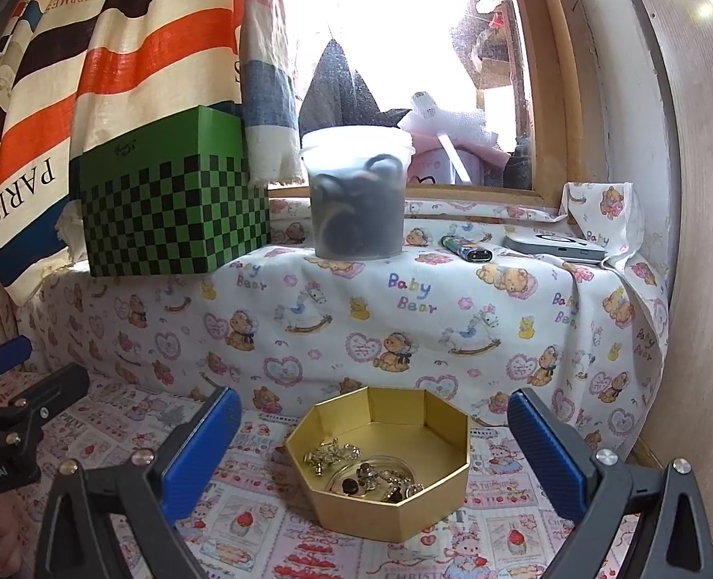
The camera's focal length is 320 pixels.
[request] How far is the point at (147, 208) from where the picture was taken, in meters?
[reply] 0.215 meters.
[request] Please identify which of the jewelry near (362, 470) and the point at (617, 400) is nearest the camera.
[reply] The jewelry near (362, 470).
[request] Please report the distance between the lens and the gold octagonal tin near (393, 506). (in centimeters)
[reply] 13.2 centimeters.
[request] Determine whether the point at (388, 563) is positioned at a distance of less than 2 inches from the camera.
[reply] Nope.
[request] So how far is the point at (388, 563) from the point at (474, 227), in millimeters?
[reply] 305 millimeters.
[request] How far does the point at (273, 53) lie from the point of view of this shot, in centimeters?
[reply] 23.3 centimeters.
